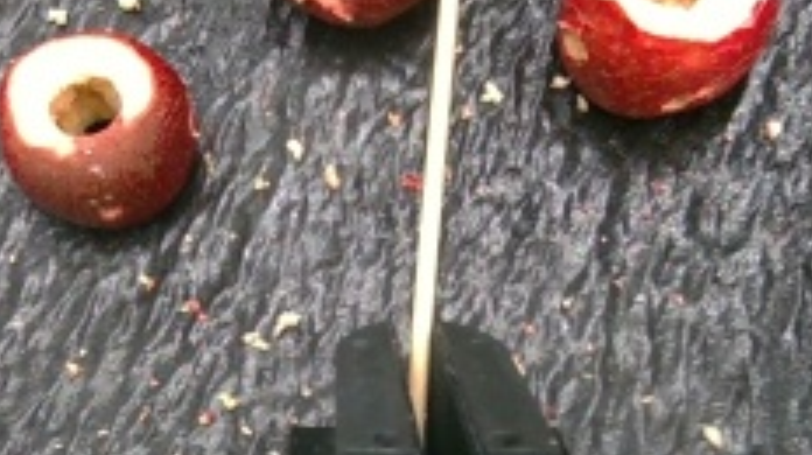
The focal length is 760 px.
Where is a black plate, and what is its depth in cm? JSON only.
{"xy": [768, 299], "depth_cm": 11.3}
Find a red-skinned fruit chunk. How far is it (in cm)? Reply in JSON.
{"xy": [670, 1], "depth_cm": 10.8}
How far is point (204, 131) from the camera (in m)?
0.129
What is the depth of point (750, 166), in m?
0.119
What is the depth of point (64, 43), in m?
0.114
